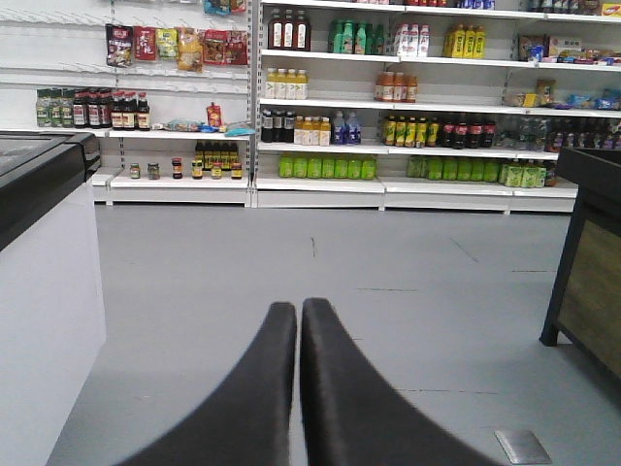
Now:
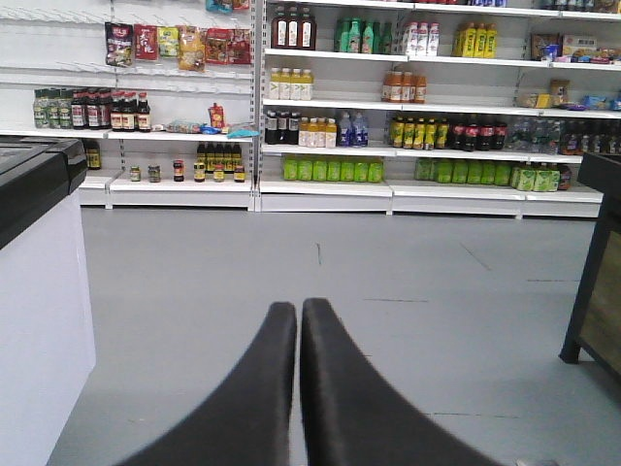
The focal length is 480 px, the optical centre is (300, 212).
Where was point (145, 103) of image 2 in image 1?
[144, 102]
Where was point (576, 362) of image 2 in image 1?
[555, 345]
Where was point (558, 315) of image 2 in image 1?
[540, 302]
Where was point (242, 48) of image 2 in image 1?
[239, 49]
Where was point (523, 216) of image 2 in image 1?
[511, 212]
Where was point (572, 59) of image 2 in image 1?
[558, 60]
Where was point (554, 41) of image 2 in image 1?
[541, 42]
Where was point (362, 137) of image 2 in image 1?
[355, 135]
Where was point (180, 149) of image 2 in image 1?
[179, 148]
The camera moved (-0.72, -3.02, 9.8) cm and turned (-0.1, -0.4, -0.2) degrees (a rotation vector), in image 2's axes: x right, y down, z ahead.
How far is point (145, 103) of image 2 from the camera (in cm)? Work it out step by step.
Match in image 1: (144, 102)
Lens distortion: small
With the camera's turn undone = (144, 102) rotated by (0.1, 0.4, 0.2) degrees = (148, 101)
Shift in x = 148 - 145 = 3 px, too small to triangulate
Depth by eye ≈ 298.0 cm
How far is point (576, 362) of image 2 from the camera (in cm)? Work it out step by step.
Match in image 1: (555, 345)
Lens distortion: small
With the camera's turn undone = (555, 345) rotated by (0.1, 0.4, 0.2) degrees = (559, 345)
Shift in x = 559 - 576 = -17 px
Pixels from centre = 559 - 300 = 259 px
Depth = (focal length * move right - pixels from centre * move ahead) / shift = (480 * (-0.72) - 259 * 9.8) / (-17) = (-345.6 - 2538.2) / (-17) = -2883.8 / (-17) = 169.6 cm
